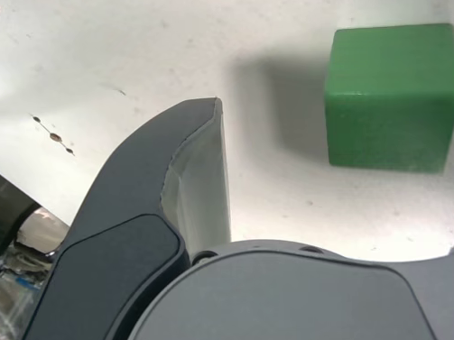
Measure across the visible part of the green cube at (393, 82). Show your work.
Physical size ≈ 5.3 cm
Edges: (393, 26), (393, 170)
Apparent size = 170 - 26 = 144 px
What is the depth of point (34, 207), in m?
1.333
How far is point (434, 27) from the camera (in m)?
0.125
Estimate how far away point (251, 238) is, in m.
0.304
